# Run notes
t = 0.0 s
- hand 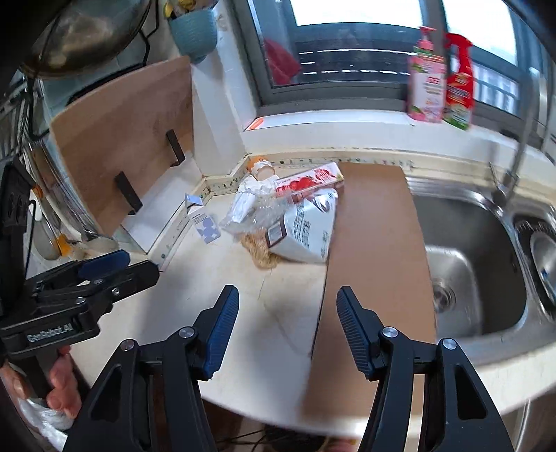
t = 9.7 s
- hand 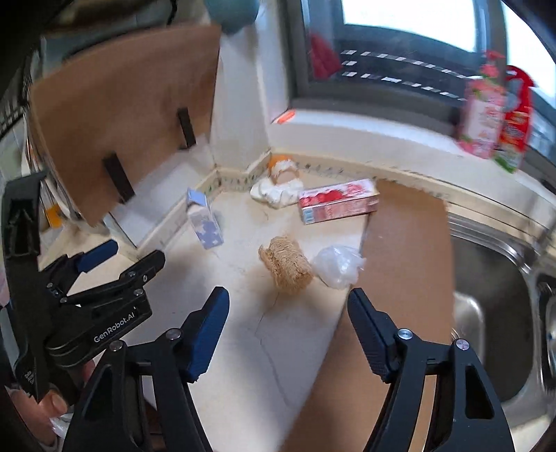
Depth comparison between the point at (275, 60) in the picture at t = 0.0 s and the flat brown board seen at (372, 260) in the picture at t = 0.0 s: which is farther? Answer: The point at (275, 60) in the picture at t = 0.0 s is further away.
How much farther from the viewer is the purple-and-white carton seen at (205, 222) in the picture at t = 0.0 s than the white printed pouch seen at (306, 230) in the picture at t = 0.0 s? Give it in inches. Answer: Around 3.5 inches, I think.
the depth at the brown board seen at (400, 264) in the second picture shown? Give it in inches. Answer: Maybe 11.8 inches.
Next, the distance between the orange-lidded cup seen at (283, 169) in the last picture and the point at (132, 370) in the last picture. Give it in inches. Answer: They're about 17.4 inches apart.
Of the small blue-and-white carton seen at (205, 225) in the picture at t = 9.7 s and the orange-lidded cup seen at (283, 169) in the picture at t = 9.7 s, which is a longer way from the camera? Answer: The farther one is the orange-lidded cup.
